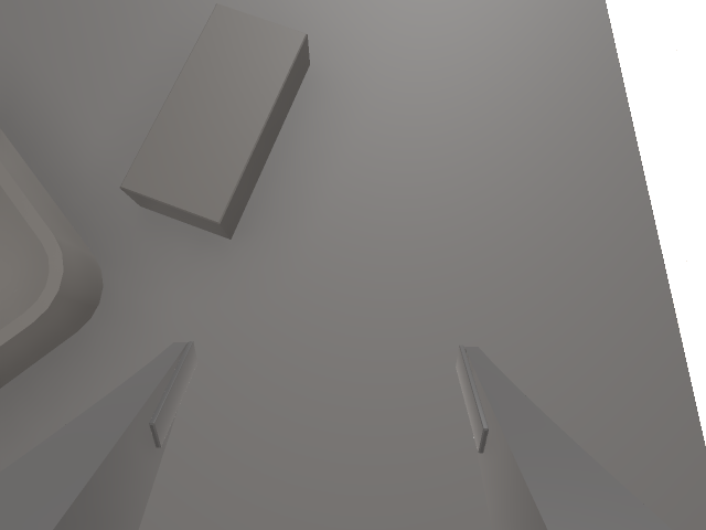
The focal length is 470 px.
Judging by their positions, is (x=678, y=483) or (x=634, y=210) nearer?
(x=678, y=483)

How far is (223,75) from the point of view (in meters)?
0.238

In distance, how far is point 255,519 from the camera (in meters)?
0.214

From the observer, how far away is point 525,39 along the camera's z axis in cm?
28.0

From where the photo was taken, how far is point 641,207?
257mm

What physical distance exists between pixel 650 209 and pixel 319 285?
184 millimetres

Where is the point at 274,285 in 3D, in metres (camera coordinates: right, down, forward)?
(-0.040, 0.010, 0.240)

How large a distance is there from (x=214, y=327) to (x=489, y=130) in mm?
182

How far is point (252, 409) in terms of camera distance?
22.6cm

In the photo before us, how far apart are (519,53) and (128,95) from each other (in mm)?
225

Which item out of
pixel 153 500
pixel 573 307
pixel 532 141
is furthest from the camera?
pixel 532 141

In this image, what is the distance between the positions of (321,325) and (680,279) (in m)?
1.222

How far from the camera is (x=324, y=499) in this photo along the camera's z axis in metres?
0.217

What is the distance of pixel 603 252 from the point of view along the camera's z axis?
0.250 meters

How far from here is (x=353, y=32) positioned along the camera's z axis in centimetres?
27.7

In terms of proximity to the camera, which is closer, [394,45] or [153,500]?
[153,500]

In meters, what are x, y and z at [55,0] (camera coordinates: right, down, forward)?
(-0.173, -0.154, 0.275)
